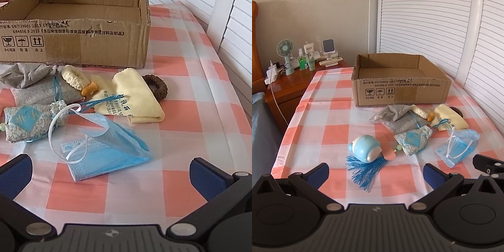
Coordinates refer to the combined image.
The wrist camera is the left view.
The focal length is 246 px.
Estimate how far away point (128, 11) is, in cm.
52.7
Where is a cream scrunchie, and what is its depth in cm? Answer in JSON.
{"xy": [73, 76], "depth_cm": 32.0}
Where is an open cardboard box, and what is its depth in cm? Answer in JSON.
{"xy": [71, 40], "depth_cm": 34.7}
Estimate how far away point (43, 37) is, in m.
0.34
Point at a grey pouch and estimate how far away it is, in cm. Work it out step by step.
Pixel: (31, 80)
Opposite edges: (25, 62), (25, 87)
Size in the image = 87 - 62 = 25 px
Actual size ≈ 3.3 cm
Distance from the camera = focal length · actual size / size in the image = 246 · 3.3 / 25 = 32.5 cm
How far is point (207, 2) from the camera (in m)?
0.54
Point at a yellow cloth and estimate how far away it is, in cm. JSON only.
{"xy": [133, 99], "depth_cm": 31.1}
